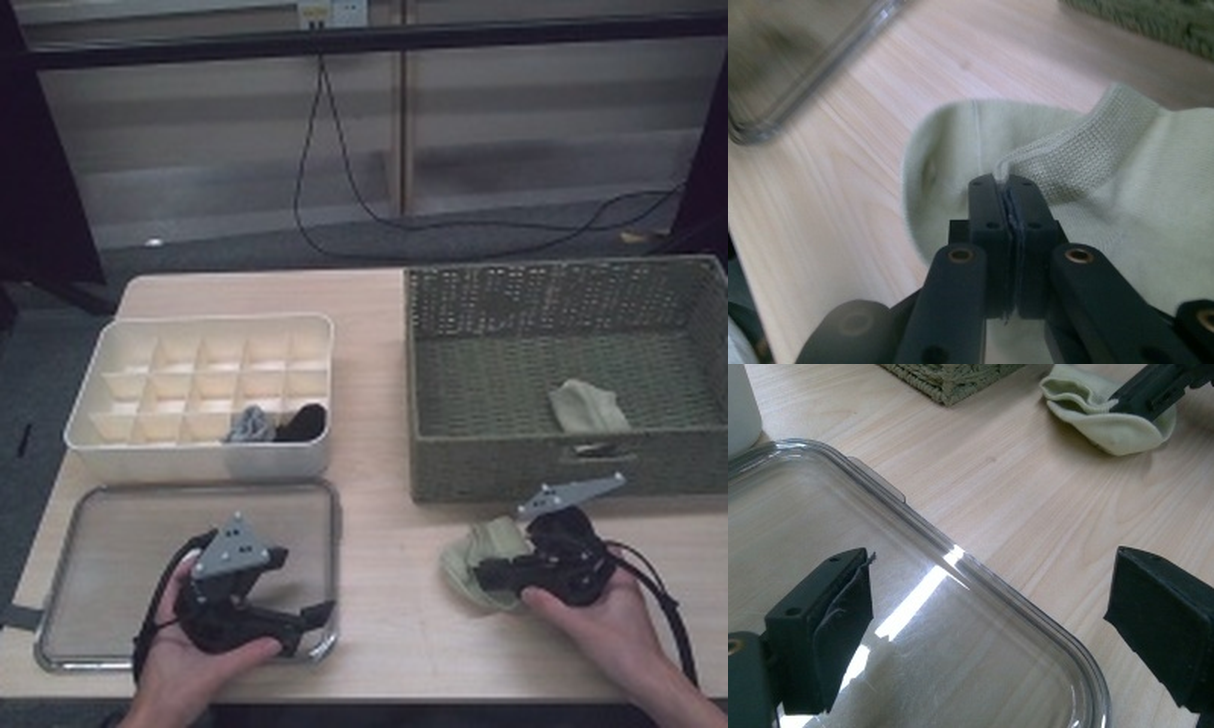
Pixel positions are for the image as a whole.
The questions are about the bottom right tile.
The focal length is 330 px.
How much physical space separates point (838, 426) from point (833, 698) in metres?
0.17

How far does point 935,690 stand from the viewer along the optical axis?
0.12 meters

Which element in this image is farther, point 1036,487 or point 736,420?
point 1036,487

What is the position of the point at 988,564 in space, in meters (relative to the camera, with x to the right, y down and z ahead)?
(0.008, 0.009, 0.158)

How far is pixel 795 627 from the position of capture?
0.202 ft

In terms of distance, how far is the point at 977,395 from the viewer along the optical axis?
0.23 meters

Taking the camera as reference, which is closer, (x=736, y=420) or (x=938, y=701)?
(x=938, y=701)

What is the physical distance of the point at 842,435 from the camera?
0.618ft

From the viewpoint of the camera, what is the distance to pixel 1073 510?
0.19 metres

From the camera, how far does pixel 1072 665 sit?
138 mm

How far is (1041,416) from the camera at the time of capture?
0.23 meters

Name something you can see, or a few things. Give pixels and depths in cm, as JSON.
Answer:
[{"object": "sock", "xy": [1100, 422], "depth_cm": 20.3}]

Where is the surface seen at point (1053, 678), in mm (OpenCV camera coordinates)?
(33, 53, 133)

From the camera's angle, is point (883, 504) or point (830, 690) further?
point (883, 504)

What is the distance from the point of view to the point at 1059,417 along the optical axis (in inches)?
8.69

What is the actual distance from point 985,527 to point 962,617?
0.168 ft

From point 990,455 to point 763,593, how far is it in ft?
0.46
